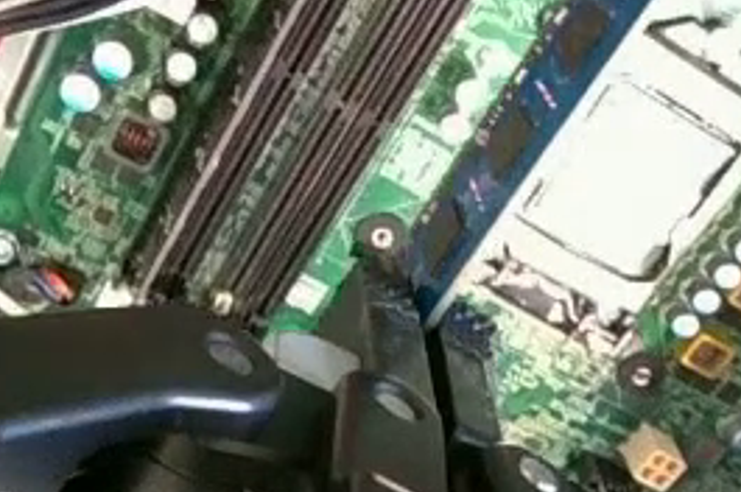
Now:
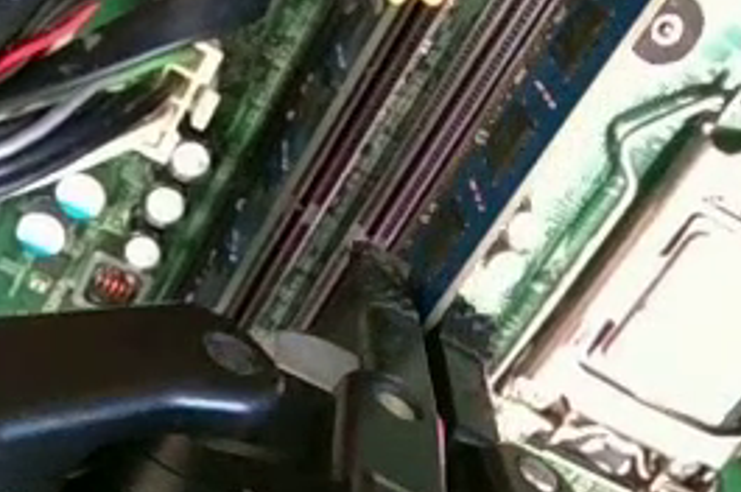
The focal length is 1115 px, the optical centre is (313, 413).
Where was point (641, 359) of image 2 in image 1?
[567, 211]
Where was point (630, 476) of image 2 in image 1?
[563, 321]
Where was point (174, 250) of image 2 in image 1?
[187, 113]
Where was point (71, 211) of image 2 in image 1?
[105, 73]
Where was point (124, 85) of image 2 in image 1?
out of view
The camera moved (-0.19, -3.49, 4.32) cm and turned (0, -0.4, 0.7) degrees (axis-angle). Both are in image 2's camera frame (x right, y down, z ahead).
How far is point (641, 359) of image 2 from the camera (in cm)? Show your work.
Same point in image 1: (567, 211)
Lens distortion: small
Without the rotation = (567, 211) rotated by (0, 0.4, -0.7) degrees = (573, 208)
Disparity in y = 208 - 359 = -151 px
Pixels from centre = 208 - 413 = -205 px
Depth = (focal length · move down - pixels from centre · move ahead) / disparity = (1115 · (-3.49) - (-205) · 4.32) / (-151) = (-3891.35 - (-885.6)) / (-151) = -3005.75 / (-151) = 19.9 cm
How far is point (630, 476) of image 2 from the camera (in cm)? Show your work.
Same point in image 1: (563, 321)
Lens distortion: small
Without the rotation = (563, 321) rotated by (0, 0.4, -0.7) degrees = (570, 318)
Disparity in y = 318 - 476 = -158 px
Pixels from centre = 318 - 413 = -95 px
Depth = (focal length · move down - pixels from centre · move ahead) / disparity = (1115 · (-3.49) - (-95) · 4.32) / (-158) = (-3891.35 - (-410.4)) / (-158) = -3480.95 / (-158) = 22.0 cm
